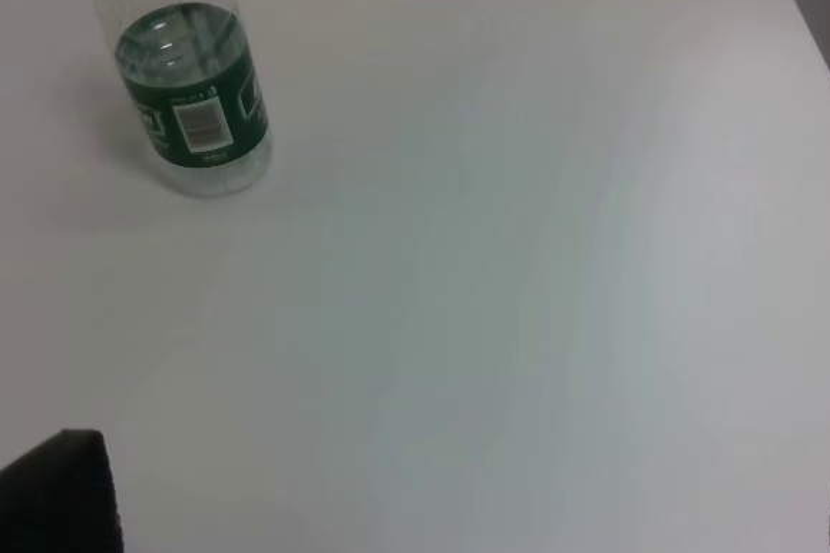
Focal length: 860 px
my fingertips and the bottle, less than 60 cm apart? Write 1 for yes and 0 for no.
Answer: 1
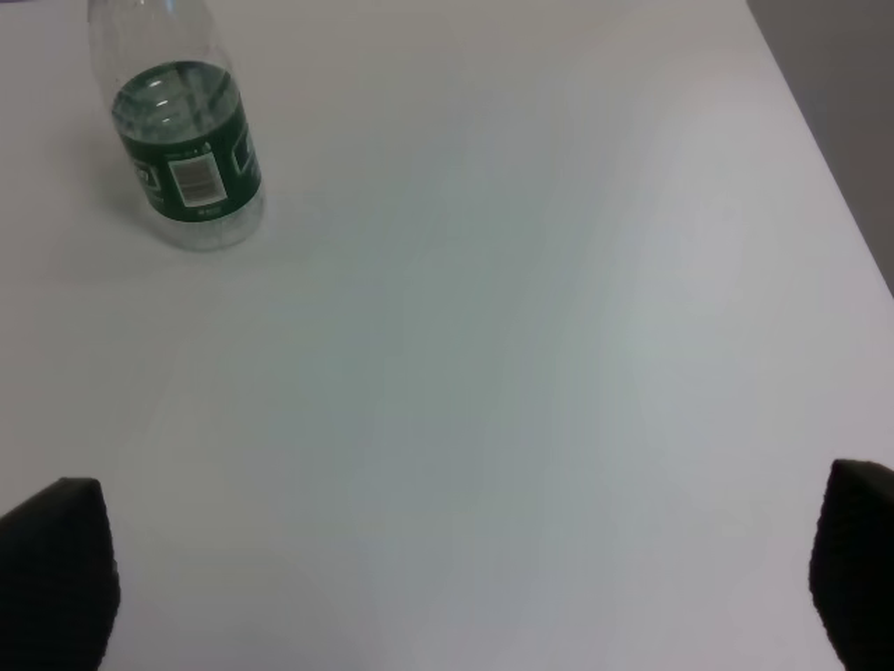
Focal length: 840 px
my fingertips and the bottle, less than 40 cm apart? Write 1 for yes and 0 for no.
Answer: 1
